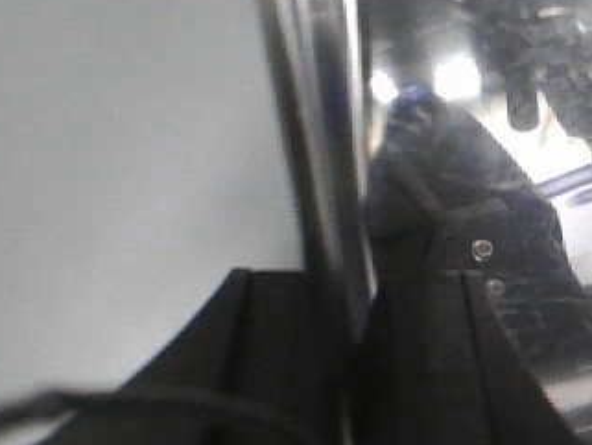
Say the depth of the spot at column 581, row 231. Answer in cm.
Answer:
20.3 cm.
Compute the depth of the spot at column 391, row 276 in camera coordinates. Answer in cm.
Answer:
11.1 cm.
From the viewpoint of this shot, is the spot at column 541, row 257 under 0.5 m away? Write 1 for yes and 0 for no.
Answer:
1
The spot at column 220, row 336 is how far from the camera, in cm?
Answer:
9.7 cm.
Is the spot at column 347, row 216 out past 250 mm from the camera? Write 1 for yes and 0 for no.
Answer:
0
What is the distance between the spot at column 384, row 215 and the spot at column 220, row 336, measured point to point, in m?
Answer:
0.124 m.
